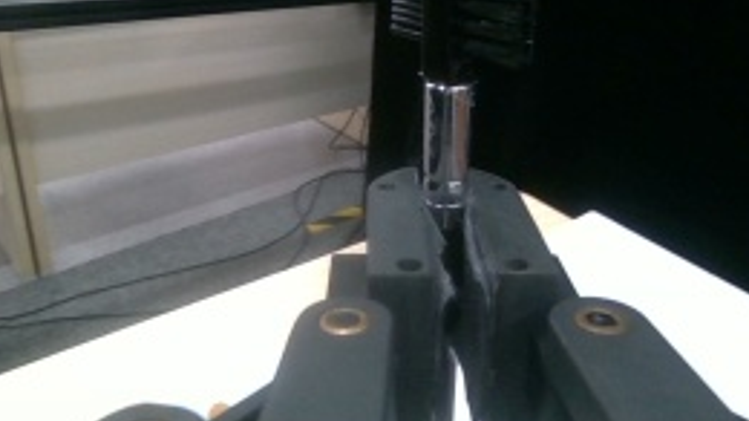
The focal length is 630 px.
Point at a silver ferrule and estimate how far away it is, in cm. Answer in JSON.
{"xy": [447, 96], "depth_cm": 8.9}
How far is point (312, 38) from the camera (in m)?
1.71
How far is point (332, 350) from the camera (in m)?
0.07
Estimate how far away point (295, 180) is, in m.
2.02
